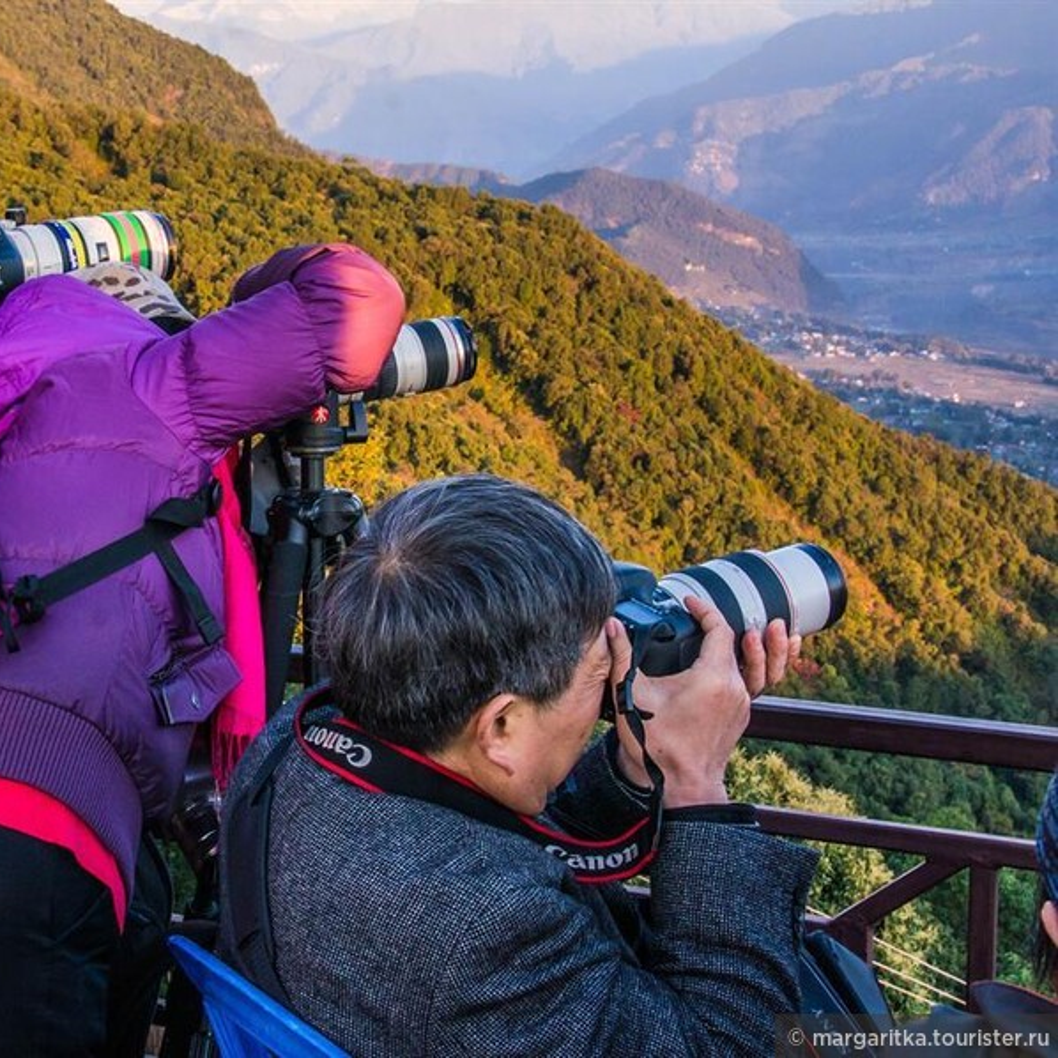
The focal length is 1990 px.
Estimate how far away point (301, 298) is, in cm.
193.7
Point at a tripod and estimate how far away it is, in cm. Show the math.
Pixel: (306, 536)
Endpoints: (271, 713), (335, 395)
Size in the image = sqrt((335 - 271)**2 + (713 - 395)**2) = 324 px
Physical size ~ 37.1 cm
Distance from the camera = focal length * physical size / size in the image = 1990 * 37.1 / 324 = 227.9 cm
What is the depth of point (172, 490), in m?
1.854
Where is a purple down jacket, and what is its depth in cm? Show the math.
Pixel: (101, 490)
Endpoints: (11, 777), (282, 252)
Size in the image = sqrt((282 - 11)**2 + (777 - 252)**2) = 591 px
Physical size ~ 55.0 cm
Distance from the camera = focal length * physical size / size in the image = 1990 * 55.0 / 591 = 185.2 cm
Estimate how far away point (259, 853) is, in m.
1.672
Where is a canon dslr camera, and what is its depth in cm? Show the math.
Pixel: (731, 595)
Endpoints: (621, 621), (843, 577)
Size in the image = sqrt((843 - 621)**2 + (621 - 577)**2) = 226 px
Physical size ~ 21.4 cm
Distance from the camera = focal length * physical size / size in the image = 1990 * 21.4 / 226 = 188.4 cm
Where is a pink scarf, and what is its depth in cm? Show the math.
Pixel: (237, 637)
Endpoints: (227, 786), (237, 450)
Size in the image = sqrt((237 - 227)**2 + (786 - 450)**2) = 336 px
Physical size ~ 33.6 cm
Distance from the camera = focal length * physical size / size in the image = 1990 * 33.6 / 336 = 199.0 cm
